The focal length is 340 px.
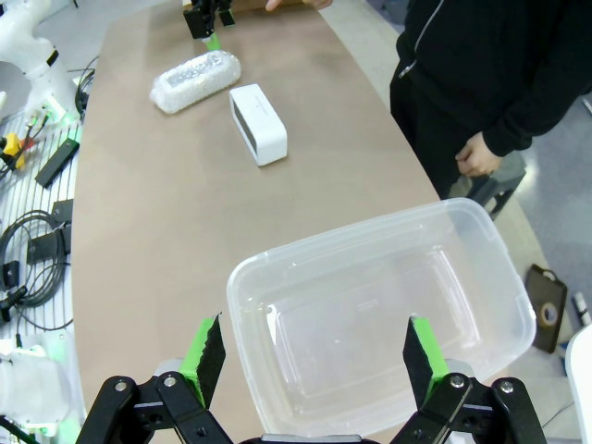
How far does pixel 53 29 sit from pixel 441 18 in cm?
400.7

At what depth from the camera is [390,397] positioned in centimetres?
37.6

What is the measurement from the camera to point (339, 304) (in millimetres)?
428

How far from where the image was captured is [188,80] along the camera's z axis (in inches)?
21.70

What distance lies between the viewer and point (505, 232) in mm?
1505

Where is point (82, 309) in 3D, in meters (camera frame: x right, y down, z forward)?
(-0.317, 0.118, 0.420)

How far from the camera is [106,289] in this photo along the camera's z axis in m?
0.435

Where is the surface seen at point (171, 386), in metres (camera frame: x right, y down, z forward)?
(-0.038, 0.047, 0.089)

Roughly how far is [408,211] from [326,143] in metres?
0.222

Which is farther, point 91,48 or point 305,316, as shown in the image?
point 91,48

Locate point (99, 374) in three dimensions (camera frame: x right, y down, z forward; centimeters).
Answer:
(-27.3, 20.0, 38.1)

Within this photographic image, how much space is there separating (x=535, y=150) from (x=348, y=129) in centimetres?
195.1

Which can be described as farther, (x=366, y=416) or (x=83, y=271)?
(x=83, y=271)

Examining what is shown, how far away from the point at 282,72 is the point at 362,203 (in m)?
0.334

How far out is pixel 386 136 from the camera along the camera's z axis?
0.556m

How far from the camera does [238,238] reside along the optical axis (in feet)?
1.548

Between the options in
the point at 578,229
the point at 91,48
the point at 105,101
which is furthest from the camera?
the point at 91,48

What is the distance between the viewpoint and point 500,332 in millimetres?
373

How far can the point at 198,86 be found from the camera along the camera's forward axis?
558 millimetres

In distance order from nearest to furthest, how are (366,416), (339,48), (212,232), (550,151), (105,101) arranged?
(366,416), (212,232), (105,101), (339,48), (550,151)

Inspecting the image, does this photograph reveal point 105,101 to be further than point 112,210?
Yes

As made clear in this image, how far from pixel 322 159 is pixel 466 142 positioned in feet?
1.155

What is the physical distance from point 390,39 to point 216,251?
2349 millimetres
